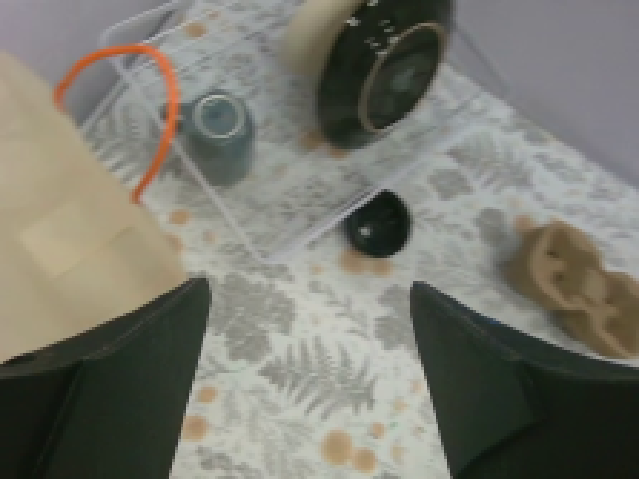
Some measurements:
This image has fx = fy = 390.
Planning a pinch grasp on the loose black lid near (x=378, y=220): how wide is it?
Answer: 0.091 m.
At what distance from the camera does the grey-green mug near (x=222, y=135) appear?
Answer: 0.395 m.
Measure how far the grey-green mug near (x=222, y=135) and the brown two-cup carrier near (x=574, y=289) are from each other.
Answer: 0.500 m.
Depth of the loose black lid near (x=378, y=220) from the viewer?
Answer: 0.535 m.
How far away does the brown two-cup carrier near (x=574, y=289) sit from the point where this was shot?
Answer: 0.530 m.
